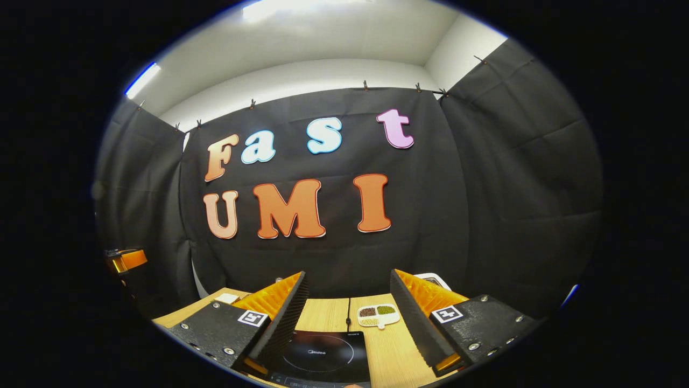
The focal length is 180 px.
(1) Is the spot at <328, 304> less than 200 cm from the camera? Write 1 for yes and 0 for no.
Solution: 1
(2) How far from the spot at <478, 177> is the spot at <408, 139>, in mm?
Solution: Close to 474 mm.
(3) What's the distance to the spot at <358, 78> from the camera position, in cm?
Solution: It's roughly 98.7 cm from the lens.
